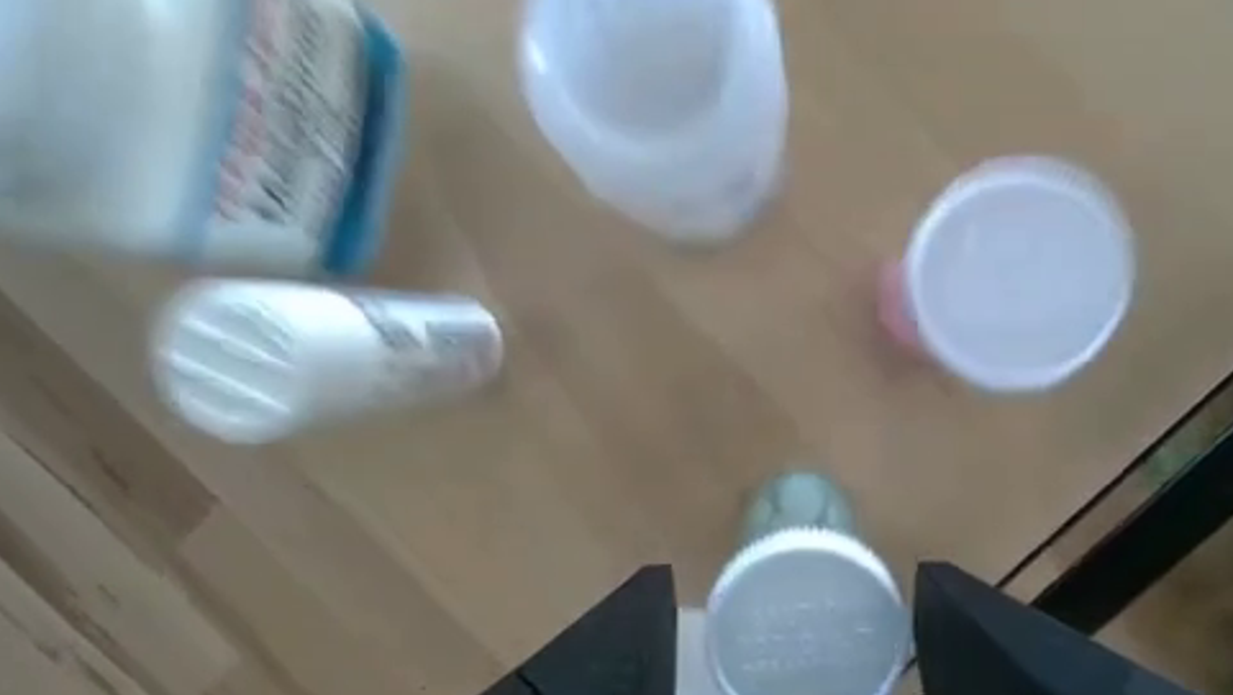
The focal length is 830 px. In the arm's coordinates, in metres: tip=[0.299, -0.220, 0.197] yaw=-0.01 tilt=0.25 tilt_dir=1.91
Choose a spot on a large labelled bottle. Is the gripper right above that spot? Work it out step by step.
Large labelled bottle: pixel (137, 121)
Going straight down, the gripper lands at: (811, 595)
Gap right in the image ≈ -0.080 m
Gap up in the image ≈ 0.058 m
Image right, in the arm's axes = (cos(yaw), sin(yaw)) = (cos(-0.01), sin(-0.01)) = (1.000, -0.010)
Image up, in the arm's axes = (-sin(yaw), cos(yaw)) = (0.010, 1.000)
Move = gap right * image right + gap up * image up = -0.080 * (1.000, -0.010) + 0.058 * (0.010, 1.000) = (-0.079, 0.059) m
New position = tip + move = (0.299, -0.220) + (-0.079, 0.059) = (0.220, -0.161) m
Length of the move = sqrt((-0.079)^2 + 0.059^2) = 0.099 m
Lined up (within 0.02 m)? 0.099 >= 0.02, so no
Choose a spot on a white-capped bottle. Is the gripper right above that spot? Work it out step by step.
White-capped bottle: pixel (806, 629)
Going straight down, the gripper lands at: (811, 595)
Gap right in the image ≈ -0.001 m
Gap up in the image ≈ -0.004 m
Image right, in the arm's axes = (cos(yaw), sin(yaw)) = (cos(-0.01), sin(-0.01)) = (1.000, -0.010)
Image up, in the arm's axes = (-sin(yaw), cos(yaw)) = (0.010, 1.000)
Move = gap right * image right + gap up * image up = -0.001 * (1.000, -0.010) + (-0.004) * (0.010, 1.000) = (-0.001, -0.004) m
New position = tip + move = (0.299, -0.220) + (-0.001, -0.004) = (0.298, -0.224) m
Length of the move = sqrt((-0.001)^2 + (-0.004)^2) = 0.004 m
Lined up (within 0.02 m)? 0.004 < 0.02, so yes
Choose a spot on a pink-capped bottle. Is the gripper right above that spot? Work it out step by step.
Pink-capped bottle: pixel (1018, 275)
Going straight down, the gripper lands at: (811, 595)
Gap right in the image ≈ 0.024 m
Gap up in the image ≈ 0.040 m
Image right, in the arm's axes = (cos(yaw), sin(yaw)) = (cos(-0.01), sin(-0.01)) = (1.000, -0.010)
Image up, in the arm's axes = (-sin(yaw), cos(yaw)) = (0.010, 1.000)
Move = gap right * image right + gap up * image up = 0.024 * (1.000, -0.010) + 0.040 * (0.010, 1.000) = (0.024, 0.040) m
New position = tip + move = (0.299, -0.220) + (0.024, 0.040) = (0.323, -0.180) m
Length of the move = sqrt(0.024^2 + 0.040^2) = 0.047 m
Lined up (within 0.02 m)? 0.047 >= 0.02, so no
